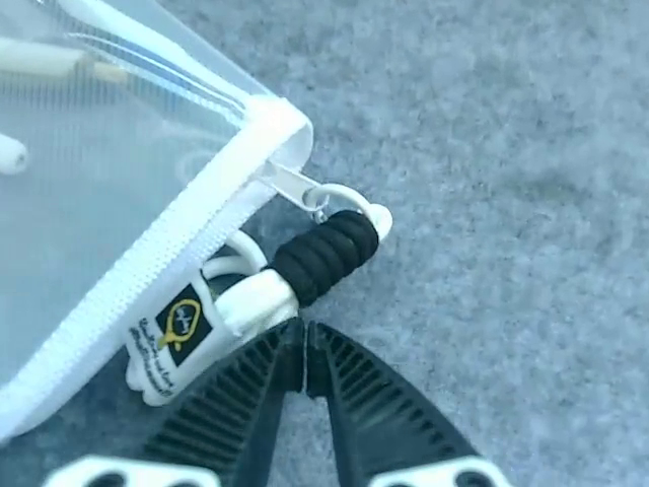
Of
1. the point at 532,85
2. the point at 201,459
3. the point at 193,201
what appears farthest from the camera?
the point at 532,85

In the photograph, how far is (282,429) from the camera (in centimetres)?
13.3

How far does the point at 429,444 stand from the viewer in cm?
8.2

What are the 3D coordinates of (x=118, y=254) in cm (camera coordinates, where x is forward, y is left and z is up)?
(13.9, 6.6, -0.3)

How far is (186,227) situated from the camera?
0.366 feet

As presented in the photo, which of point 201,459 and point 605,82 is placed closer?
point 201,459

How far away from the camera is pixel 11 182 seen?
141 millimetres

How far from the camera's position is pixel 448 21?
0.168 meters

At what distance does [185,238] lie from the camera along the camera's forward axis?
4.38 inches

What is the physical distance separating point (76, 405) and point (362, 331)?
84mm

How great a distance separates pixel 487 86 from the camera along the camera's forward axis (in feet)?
0.535

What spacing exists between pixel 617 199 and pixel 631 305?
1.43 inches

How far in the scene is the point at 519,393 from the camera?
0.461 ft

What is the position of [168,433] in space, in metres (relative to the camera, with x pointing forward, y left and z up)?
(0.084, 0.031, -0.035)

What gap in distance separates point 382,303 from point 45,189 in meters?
0.110

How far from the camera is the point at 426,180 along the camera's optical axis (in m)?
0.154

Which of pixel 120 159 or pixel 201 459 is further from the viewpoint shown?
pixel 120 159

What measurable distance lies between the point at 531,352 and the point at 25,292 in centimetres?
15.4

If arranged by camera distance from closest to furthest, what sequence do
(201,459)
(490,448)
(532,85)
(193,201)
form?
(201,459) < (193,201) < (490,448) < (532,85)

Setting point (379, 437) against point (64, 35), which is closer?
point (379, 437)

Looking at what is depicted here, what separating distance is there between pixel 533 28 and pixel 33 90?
17.5cm

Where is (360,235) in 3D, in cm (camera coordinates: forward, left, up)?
(12.9, -0.7, 0.2)
